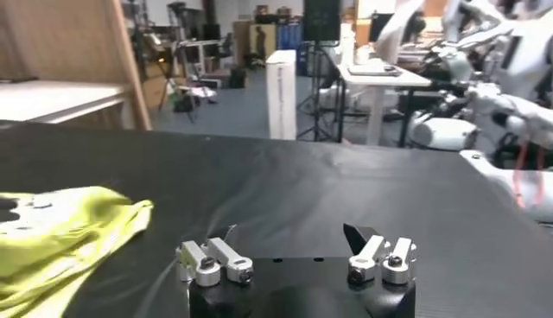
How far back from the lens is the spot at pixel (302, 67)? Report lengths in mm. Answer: About 6368mm.
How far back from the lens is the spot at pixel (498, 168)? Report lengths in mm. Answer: About 1618mm.
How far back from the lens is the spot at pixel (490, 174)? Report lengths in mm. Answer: About 1557mm.
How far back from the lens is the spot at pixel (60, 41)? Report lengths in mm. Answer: About 1470mm.
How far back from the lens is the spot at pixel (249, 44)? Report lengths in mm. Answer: About 6850mm.
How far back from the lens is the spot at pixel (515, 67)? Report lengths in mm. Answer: About 1416mm.
